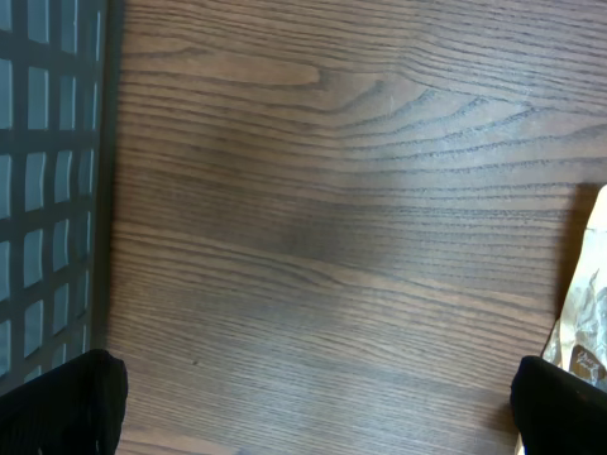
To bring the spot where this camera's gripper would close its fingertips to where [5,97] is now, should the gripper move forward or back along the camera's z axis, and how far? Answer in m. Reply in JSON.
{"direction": "forward", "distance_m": 0.069}

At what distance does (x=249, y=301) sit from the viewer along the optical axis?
29.4 centimetres

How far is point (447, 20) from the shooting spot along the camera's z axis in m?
0.245

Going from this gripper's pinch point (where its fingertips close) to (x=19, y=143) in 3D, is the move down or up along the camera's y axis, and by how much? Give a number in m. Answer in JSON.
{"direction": "up", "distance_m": 0.070}

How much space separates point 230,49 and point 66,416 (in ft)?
0.778

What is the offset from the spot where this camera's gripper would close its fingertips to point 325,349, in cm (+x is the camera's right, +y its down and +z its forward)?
(1.5, 5.4, 20.0)

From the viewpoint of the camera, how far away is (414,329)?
0.284 metres

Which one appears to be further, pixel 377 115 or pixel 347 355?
pixel 347 355

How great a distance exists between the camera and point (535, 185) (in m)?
0.256

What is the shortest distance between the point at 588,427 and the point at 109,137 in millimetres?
282

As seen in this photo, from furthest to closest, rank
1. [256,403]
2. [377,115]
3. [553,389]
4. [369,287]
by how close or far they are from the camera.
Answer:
[256,403], [369,287], [377,115], [553,389]

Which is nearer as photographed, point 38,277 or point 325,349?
point 38,277

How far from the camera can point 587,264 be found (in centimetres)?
24.8

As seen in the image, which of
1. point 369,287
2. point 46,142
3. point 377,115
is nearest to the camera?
point 46,142

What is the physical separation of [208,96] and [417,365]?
0.768ft

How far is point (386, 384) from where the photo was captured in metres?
0.295

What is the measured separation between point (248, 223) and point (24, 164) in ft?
0.442

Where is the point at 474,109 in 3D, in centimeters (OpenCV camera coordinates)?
(10.7, -7.4, 25.2)

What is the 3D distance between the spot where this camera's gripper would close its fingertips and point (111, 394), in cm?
4.7

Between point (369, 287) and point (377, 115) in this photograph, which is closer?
point (377, 115)

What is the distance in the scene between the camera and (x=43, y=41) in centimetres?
18.4

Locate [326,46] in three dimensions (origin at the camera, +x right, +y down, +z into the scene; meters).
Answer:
(0.015, -0.113, 0.256)

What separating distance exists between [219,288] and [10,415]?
0.230m

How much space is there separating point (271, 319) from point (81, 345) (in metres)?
0.122

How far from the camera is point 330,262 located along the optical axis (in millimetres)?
282

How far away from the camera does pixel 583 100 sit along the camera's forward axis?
24.3 cm

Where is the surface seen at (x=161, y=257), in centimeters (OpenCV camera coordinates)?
(-10.1, 2.1, 29.6)
